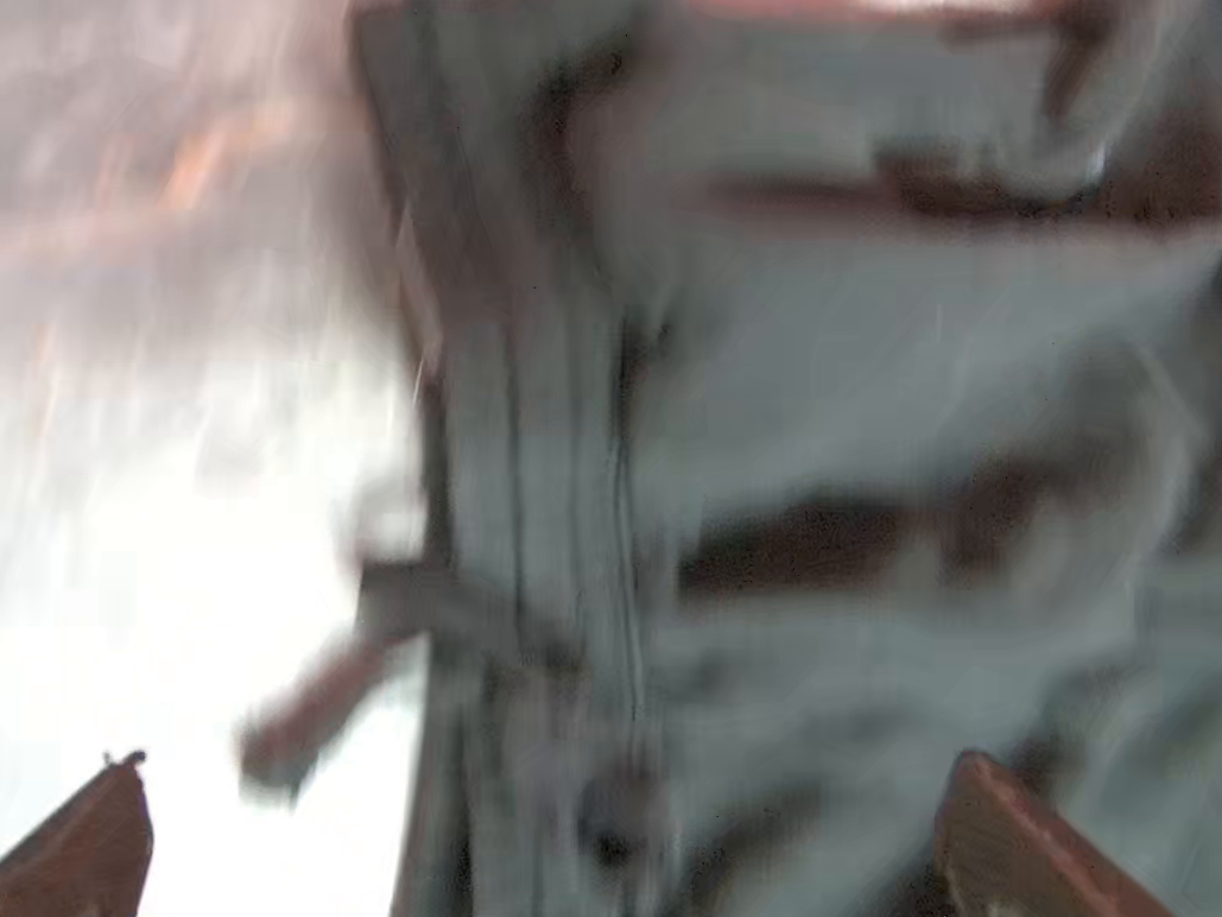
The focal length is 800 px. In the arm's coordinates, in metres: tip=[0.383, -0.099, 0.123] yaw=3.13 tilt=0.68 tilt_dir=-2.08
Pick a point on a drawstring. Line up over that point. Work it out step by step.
Drawstring: pixel (416, 596)
Spot straight below the gripper: (369, 622)
Gap right in the image ≈ 0.011 m
Gap up in the image ≈ 0.006 m
Image right, in the arm's axes = (cos(yaw), sin(yaw)) = (cos(3.13), sin(3.13)) = (-1.000, 0.012)
Image up, in the arm's axes = (-sin(yaw), cos(yaw)) = (-0.012, -1.000)
Move = gap right · image right + gap up · image up = 0.011 · (-1.000, 0.012) + 0.006 · (-0.012, -1.000) = (-0.011, -0.006) m
Goal = tip + move = (0.383, -0.099) + (-0.011, -0.006) = (0.372, -0.105) m
Length of the move = √((-0.011)² + (-0.006)²) = 0.013 m
Lined up already (within 0.02 m)? 0.013 < 0.02, so yes
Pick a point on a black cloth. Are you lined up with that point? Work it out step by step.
Black cloth: pixel (923, 334)
Spot straight below the gripper: (369, 622)
Gap right in the image ≈ 0.146 m
Gap up in the image ≈ 0.070 m
Image right, in the arm's axes = (cos(yaw), sin(yaw)) = (cos(3.13), sin(3.13)) = (-1.000, 0.012)
Image up, in the arm's axes = (-sin(yaw), cos(yaw)) = (-0.012, -1.000)
Move = gap right · image right + gap up · image up = 0.146 · (-1.000, 0.012) + 0.070 · (-0.012, -1.000) = (-0.147, -0.068) m
Goal = tip + move = (0.383, -0.099) + (-0.147, -0.068) = (0.236, -0.167) m
Length of the move = √((-0.147)² + (-0.068)²) = 0.162 m
Lined up (within 0.02 m)? 0.162 ≥ 0.02, so no
